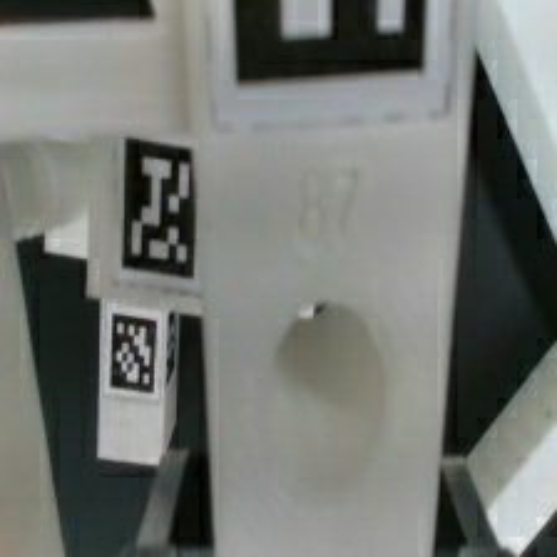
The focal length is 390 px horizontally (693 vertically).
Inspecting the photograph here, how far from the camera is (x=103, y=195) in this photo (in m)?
0.101

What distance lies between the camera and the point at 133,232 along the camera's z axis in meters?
0.102

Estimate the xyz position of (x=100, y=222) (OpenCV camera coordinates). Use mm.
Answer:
(-47, -8, 102)

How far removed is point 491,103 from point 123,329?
186mm

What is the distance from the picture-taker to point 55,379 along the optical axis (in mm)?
216

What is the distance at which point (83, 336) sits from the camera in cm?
21.4

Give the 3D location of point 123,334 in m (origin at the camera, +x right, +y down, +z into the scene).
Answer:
(-0.071, 0.015, 0.174)

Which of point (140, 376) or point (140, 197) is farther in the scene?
point (140, 376)

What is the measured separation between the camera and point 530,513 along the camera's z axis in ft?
0.610

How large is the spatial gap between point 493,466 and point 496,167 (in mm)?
84

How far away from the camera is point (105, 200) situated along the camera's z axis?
102mm

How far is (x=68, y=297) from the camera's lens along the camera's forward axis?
0.212 meters

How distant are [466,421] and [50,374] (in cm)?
22.5

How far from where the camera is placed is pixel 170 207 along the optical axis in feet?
0.331

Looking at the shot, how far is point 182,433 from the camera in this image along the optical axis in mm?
218

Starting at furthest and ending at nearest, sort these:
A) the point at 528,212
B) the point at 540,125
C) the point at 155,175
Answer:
the point at 528,212, the point at 540,125, the point at 155,175

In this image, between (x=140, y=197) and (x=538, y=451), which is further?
(x=538, y=451)

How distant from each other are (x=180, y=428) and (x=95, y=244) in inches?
5.00

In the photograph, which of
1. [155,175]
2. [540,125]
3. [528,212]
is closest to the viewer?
[155,175]

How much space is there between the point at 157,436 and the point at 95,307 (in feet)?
0.211

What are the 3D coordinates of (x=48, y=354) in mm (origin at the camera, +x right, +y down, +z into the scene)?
(-127, 25, 215)

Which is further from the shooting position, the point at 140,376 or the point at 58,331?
the point at 58,331

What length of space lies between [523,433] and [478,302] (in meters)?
0.041
